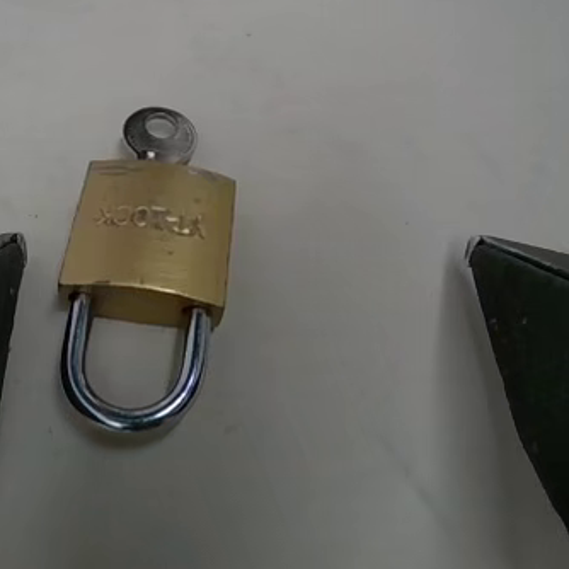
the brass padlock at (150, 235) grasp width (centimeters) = 2.4
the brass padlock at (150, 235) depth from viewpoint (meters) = 0.098
